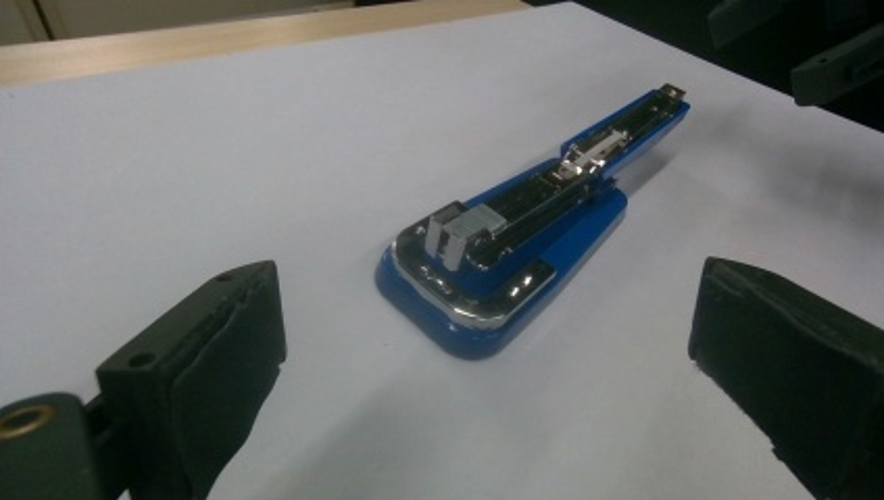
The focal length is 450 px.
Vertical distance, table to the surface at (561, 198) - 1.0 inches
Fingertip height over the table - 2.1 inches
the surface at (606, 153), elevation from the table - 1.2 inches
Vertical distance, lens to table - 5.4 inches
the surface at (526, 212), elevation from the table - 1.2 inches
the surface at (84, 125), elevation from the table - 0.0 inches
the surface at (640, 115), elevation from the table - 1.3 inches
